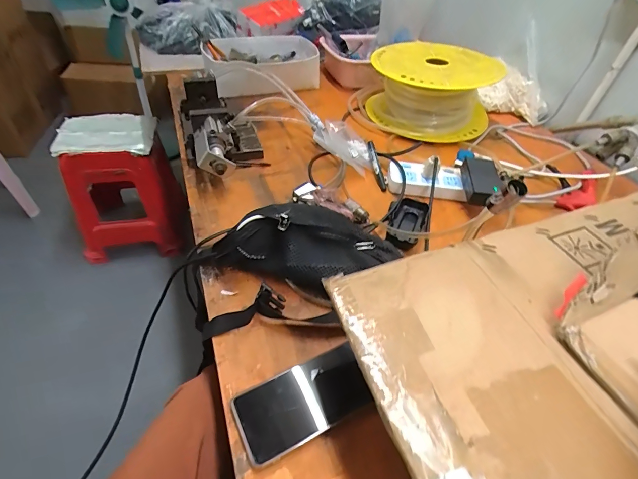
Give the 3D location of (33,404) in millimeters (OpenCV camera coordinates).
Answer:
(-1292, 749, 1598)

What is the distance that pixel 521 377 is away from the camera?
0.913 feet

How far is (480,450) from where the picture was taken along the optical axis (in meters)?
0.241

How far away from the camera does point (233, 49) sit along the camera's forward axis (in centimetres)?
103.5

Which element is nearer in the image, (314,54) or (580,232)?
(580,232)

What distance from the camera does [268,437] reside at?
0.355 m

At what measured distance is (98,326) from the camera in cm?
171.0

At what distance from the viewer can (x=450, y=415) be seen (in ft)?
0.843

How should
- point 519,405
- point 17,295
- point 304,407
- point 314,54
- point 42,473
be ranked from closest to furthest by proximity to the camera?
point 519,405 < point 304,407 < point 314,54 < point 42,473 < point 17,295

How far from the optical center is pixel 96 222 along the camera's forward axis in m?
1.407

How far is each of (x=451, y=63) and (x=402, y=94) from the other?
0.437 feet

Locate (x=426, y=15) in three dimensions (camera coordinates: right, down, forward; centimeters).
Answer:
(32.0, -66.5, 104.7)

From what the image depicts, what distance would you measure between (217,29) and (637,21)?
1076 mm

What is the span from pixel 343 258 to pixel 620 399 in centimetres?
30.9

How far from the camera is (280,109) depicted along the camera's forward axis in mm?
900

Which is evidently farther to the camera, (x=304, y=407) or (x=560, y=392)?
(x=304, y=407)

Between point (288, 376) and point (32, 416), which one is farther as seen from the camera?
point (32, 416)

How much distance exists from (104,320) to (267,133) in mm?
1461

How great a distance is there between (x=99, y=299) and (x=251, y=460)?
1719 mm

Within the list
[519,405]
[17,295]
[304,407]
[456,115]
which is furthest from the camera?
[17,295]

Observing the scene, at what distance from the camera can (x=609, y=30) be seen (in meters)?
0.750

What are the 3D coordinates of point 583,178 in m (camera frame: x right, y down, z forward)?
(0.536, -0.124, 0.713)

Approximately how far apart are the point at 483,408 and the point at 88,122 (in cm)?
154.8
